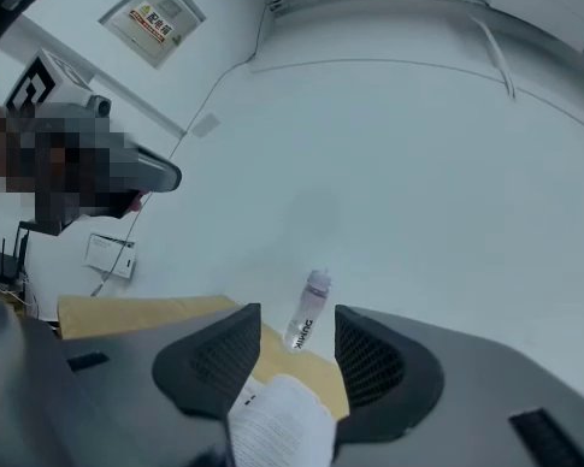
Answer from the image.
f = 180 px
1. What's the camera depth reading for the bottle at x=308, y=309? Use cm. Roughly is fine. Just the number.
58
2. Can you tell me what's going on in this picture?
A gripper's two dark jaws reach into a mostly white room, with a clear bottle visible between them. Below the bottle are a tan surface and some printed paper, and another handheld-looking device is partly visible at the left.
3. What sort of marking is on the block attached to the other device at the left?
It has a black and white blocky square pattern, like a visual tag.
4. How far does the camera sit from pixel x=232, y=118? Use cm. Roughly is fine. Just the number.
102
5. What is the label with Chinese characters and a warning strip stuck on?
A panel on the white wall
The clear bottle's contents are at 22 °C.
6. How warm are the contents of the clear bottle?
22 °C
